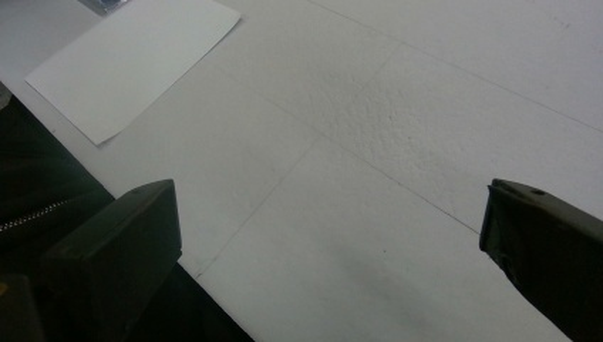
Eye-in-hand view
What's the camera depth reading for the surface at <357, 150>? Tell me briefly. About 183 millimetres.
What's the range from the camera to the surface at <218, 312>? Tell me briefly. Around 153 millimetres.
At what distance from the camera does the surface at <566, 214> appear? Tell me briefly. It's about 68 millimetres away.
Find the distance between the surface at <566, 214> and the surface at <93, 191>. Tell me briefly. approx 224 millimetres
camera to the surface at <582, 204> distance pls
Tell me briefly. Roughly 156 millimetres from the viewpoint.
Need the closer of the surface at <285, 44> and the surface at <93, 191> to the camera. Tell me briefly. The surface at <93, 191> is closest.
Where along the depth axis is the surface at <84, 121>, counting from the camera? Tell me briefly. 214 millimetres, roughly.
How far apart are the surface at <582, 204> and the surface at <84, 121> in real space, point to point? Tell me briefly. Roughly 304 millimetres in a straight line.
